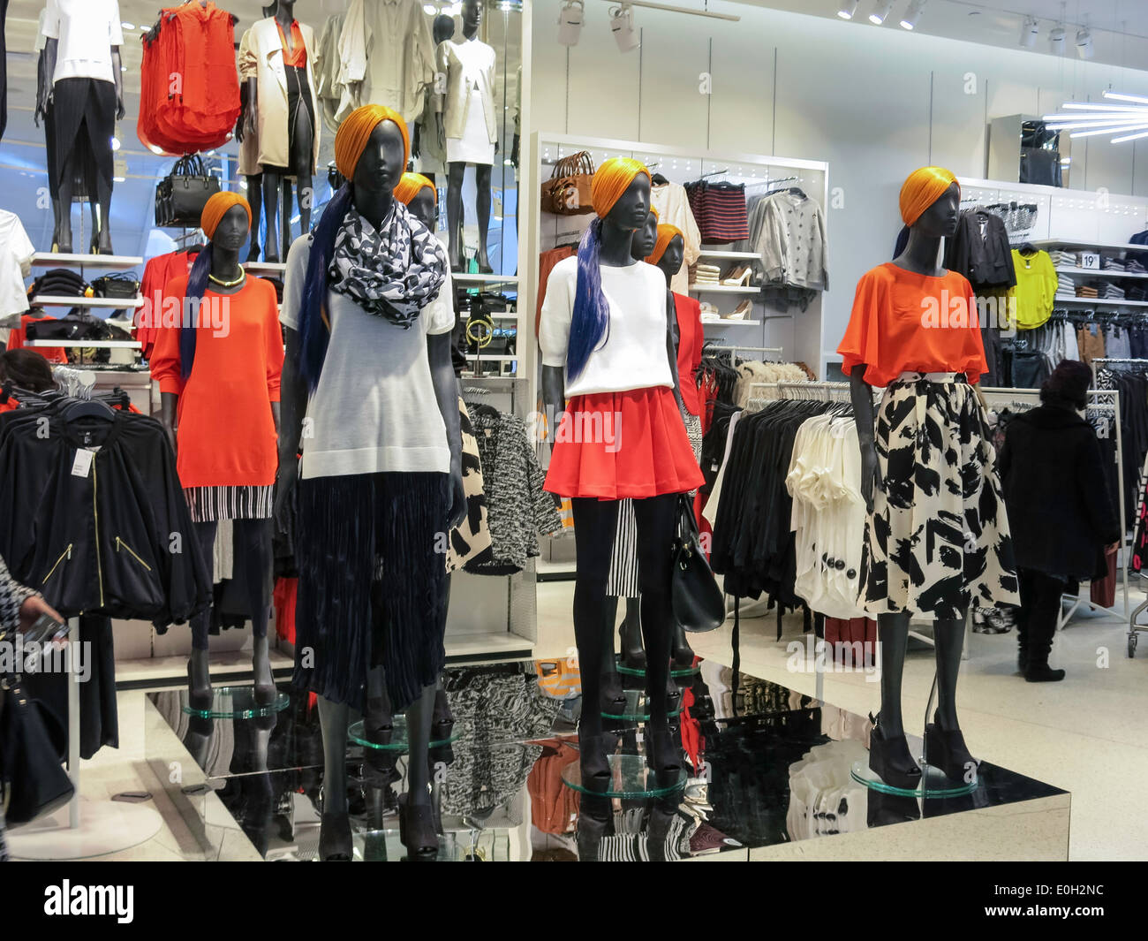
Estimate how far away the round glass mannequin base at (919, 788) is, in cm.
315.6
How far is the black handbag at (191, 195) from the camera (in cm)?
503.9
